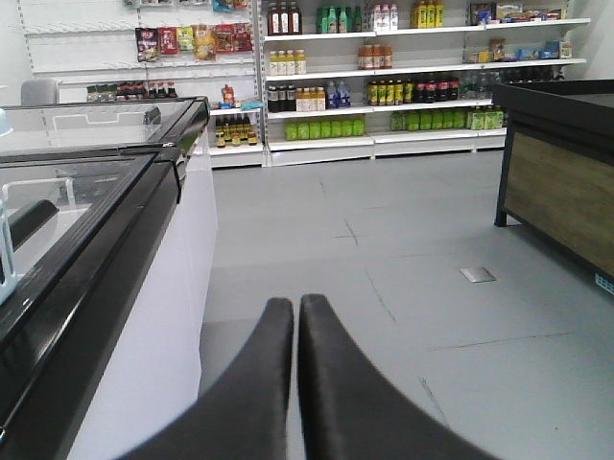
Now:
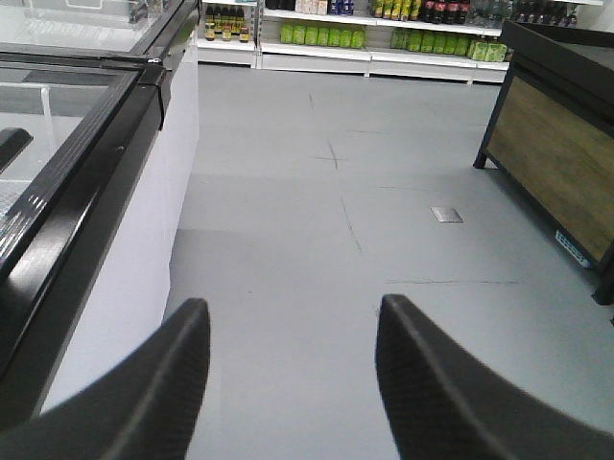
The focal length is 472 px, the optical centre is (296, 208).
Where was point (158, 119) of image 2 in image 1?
[175, 190]
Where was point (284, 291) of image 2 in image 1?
hidden
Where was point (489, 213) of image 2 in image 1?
[521, 267]
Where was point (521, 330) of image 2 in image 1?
[582, 382]
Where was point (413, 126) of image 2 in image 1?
[426, 196]
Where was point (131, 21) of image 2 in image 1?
[146, 124]
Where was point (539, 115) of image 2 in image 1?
[548, 163]
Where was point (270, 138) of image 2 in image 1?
[287, 225]
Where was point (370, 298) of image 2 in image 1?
[414, 368]
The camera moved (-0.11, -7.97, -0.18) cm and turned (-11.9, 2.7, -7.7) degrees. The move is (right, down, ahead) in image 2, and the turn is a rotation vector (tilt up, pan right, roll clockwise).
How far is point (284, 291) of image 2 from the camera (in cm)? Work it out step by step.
Match in image 1: hidden, so can't triangulate
Depth by eye ≈ 162.4 cm
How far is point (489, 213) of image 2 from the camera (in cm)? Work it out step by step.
Match in image 1: (521, 267)
Lens distortion: small
With the camera's turn undone = (521, 267) rotated by (11.9, -2.7, 7.7) degrees = (489, 196)
Shift in y = 196 - 213 = -17 px
Pixels from centre = 196 - 208 = -12 px
Depth = (focal length × move down - pixels from centre × move ahead) / shift = (472 × (-7.97) - (-12) × (-0.18)) / (-17) = (-3761.84 - 2.16) / (-17) = -3764 / (-17) = 221.4 cm
